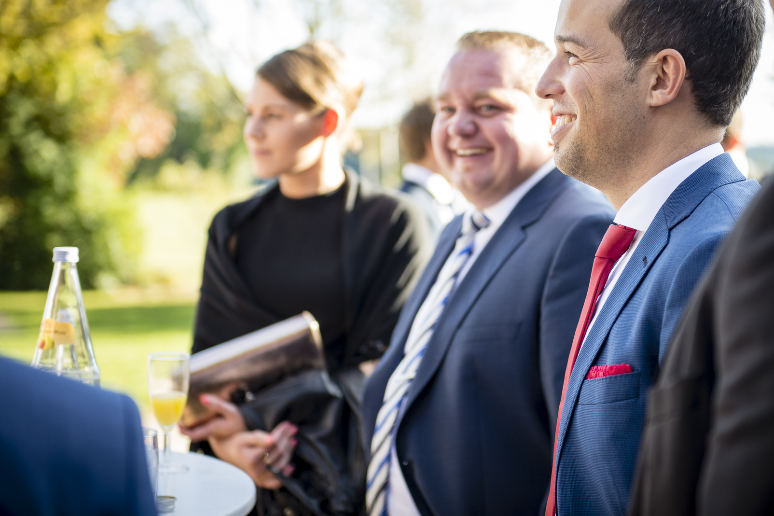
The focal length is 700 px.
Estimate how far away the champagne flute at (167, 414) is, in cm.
218.6
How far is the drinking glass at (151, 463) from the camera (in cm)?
194.0
